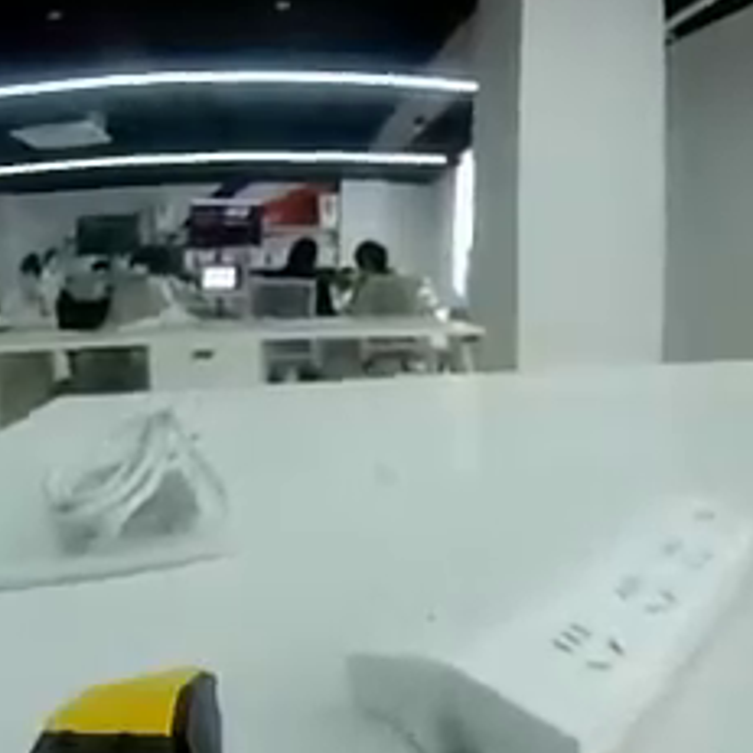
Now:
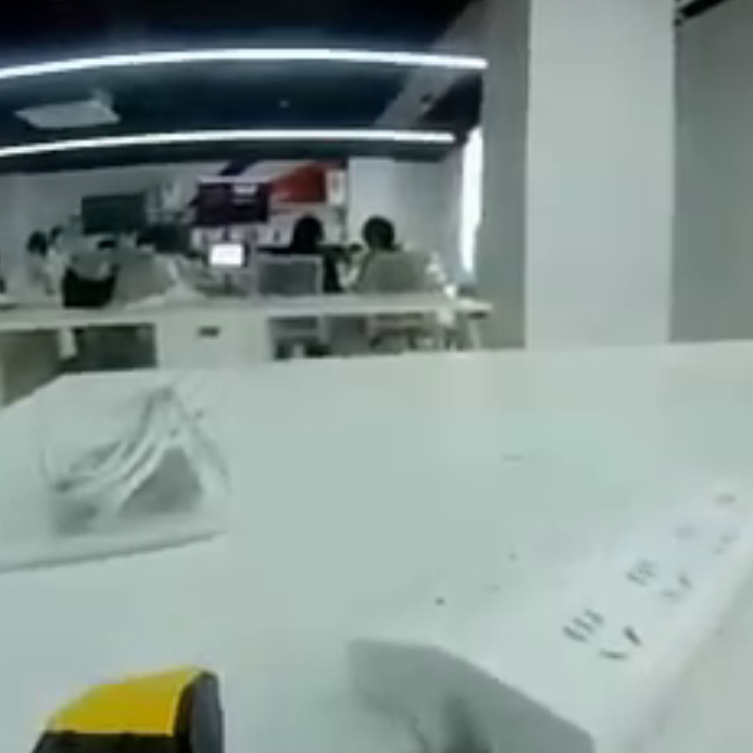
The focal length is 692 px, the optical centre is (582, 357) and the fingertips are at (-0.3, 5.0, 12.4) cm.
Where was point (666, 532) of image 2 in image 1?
[653, 548]
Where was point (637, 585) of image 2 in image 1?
[622, 599]
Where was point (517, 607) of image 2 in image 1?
[507, 621]
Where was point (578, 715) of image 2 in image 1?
[566, 723]
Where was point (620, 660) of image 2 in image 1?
[606, 670]
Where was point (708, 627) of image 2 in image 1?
[693, 639]
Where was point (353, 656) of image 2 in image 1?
[351, 670]
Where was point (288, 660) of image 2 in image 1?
[287, 674]
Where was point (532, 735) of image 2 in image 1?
[523, 742]
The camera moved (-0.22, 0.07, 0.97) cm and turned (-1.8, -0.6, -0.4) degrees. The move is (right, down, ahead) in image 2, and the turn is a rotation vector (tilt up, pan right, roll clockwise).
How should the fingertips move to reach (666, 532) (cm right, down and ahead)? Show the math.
Same point in image 1: (653, 548)
Lens distortion: small
Corrected for the turn = (653, 548) rotated by (1.8, 0.6, 0.4) degrees = (658, 526)
Shift in x = 658 − 666 = -8 px, too small to triangulate
Depth ≈ 27.8 cm
Right of the camera ≈ 3.5 cm
Down from the camera ≈ 7.2 cm
From the fingertips = (right, down, depth) − fingertips = (3.5, 7.2, 27.8) − (-0.3, 5.0, 12.4) = (3.8, 2.2, 15.4) cm
Between the fingers? no
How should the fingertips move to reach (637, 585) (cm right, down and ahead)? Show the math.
Same point in image 1: (622, 599)
Lens distortion: too large to triangulate
Depth ≈ 24.0 cm
Right of the camera ≈ 2.0 cm
Down from the camera ≈ 8.2 cm
From the fingertips = (right, down, depth) − fingertips = (2.0, 8.2, 24.0) − (-0.3, 5.0, 12.4) = (2.3, 3.2, 11.6) cm
Between the fingers? no
